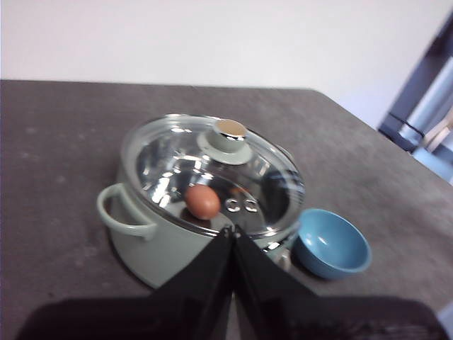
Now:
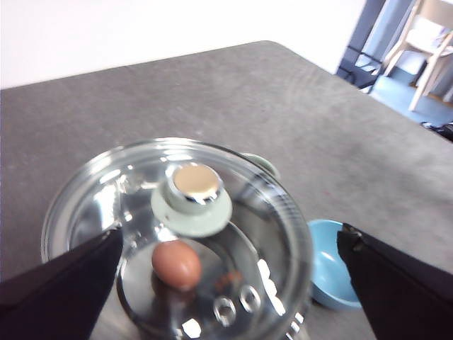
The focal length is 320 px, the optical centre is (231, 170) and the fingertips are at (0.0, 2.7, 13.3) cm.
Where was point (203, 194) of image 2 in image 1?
[234, 135]
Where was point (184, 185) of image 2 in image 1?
[222, 129]
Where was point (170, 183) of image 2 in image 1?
[213, 126]
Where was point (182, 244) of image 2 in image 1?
[208, 188]
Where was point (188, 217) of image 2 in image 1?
[220, 152]
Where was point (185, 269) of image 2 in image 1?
[208, 204]
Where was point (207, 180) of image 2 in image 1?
[238, 130]
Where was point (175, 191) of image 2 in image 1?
[215, 130]
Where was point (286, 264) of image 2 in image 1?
[284, 210]
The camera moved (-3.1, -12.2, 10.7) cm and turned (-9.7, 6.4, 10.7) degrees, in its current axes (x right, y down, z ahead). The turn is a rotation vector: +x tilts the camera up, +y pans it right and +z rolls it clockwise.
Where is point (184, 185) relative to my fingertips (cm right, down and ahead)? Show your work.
Same point in image 1: (222, 129)
Lens distortion: small
Without the rotation = (222, 129) rotated by (9.7, -6.4, -10.7) degrees = (172, 78)
Shift in y = 78 - 185 = -107 px
Pixels from centre = 78 - 170 = -92 px
Depth = (focal length · move down - pixels from centre · move ahead) / shift = (320 · (-12.2) - (-92) · 10.7) / (-107) = (-3904 - (-984.4)) / (-107) = -2919.6 / (-107) = 27.3 cm
Right of the camera = (x - centre x) · depth / focal length = (184 - 231) · 27.3 / 320 = -4.0 cm
Down from the camera = (y - centre y) · depth / focal length = (185 - 170) · 27.3 / 320 = 1.3 cm
Offset = (right, down, depth) - fingertips = (-4.0, 1.3, 27.3) - (0.0, 2.7, 13.3) = (-4.0, -1.4, 14.0) cm
Between the fingers? no
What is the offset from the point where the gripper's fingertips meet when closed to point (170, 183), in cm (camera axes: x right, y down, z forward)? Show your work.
Same point in image 1: (213, 126)
Lens distortion: small
Without the rotation = (213, 126) rotated by (9.7, -6.4, -10.7) degrees = (162, 76)
Shift in y = 76 - 183 = -107 px
Pixels from centre = 76 - 170 = -94 px
Depth = (focal length · move down - pixels from centre · move ahead) / shift = (320 · (-12.2) - (-94) · 10.7) / (-107) = (-3904 - (-1005.8)) / (-107) = -2898.2 / (-107) = 27.1 cm
Right of the camera = (x - centre x) · depth / focal length = (170 - 231) · 27.1 / 320 = -5.2 cm
Down from the camera = (y - centre y) · depth / focal length = (183 - 170) · 27.1 / 320 = 1.1 cm
Offset = (right, down, depth) - fingertips = (-5.2, 1.1, 27.1) - (0.0, 2.7, 13.3) = (-5.2, -1.6, 13.8) cm
Between the fingers? no
